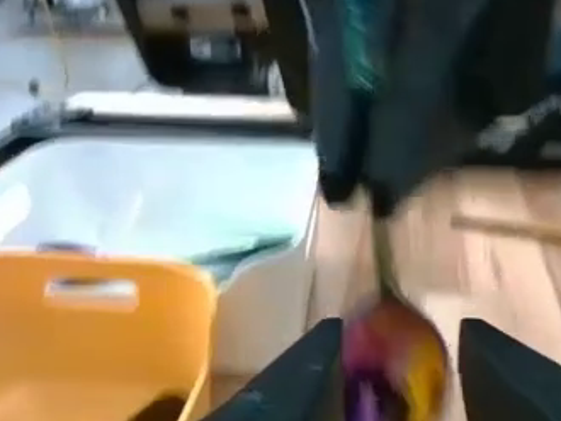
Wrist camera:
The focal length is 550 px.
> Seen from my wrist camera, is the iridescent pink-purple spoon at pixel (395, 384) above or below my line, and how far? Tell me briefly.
0.011 m down in the wrist view.
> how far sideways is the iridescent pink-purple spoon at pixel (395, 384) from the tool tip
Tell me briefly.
Maybe 0.002 m left.
